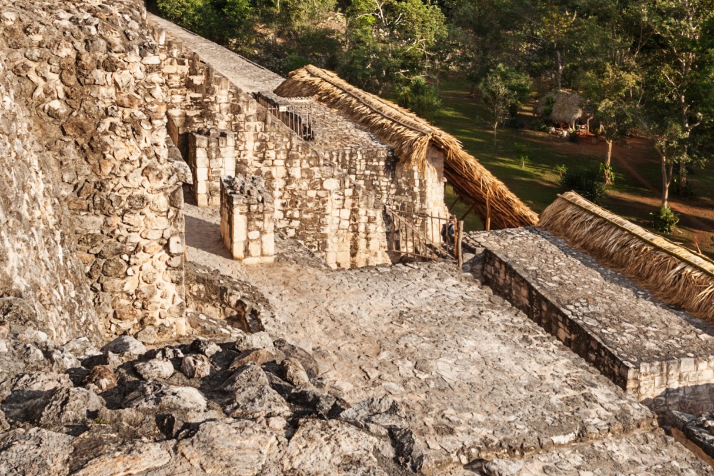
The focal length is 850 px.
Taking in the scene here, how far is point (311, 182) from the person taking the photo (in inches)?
473

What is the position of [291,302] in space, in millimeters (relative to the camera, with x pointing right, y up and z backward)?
(-661, -648, -8796)

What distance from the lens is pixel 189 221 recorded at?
35.9 ft

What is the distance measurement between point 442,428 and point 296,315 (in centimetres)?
277

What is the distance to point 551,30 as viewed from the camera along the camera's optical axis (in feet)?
88.1

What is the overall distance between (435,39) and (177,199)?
75.8 feet

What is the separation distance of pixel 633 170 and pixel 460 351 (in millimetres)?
18441

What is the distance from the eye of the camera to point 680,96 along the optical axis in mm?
20952

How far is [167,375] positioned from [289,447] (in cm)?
73

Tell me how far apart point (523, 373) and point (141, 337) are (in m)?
3.03

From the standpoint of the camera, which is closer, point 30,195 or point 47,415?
point 47,415

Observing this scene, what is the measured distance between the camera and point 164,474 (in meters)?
2.61

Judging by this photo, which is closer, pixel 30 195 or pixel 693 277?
pixel 30 195

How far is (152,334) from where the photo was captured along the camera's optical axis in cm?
621

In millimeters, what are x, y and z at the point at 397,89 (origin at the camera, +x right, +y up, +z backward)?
(1248, 4583, -26098)

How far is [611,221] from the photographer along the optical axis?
10.0 metres

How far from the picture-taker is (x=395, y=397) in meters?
6.63

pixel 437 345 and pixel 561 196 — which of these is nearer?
pixel 437 345

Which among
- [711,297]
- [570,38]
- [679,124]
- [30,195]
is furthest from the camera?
[570,38]

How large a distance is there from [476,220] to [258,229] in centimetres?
946

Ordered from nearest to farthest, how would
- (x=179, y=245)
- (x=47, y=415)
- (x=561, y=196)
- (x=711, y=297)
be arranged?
(x=47, y=415) < (x=179, y=245) < (x=711, y=297) < (x=561, y=196)

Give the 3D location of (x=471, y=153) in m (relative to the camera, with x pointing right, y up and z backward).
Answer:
(3.37, 2.48, -24.71)

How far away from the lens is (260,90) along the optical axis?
16.4 m
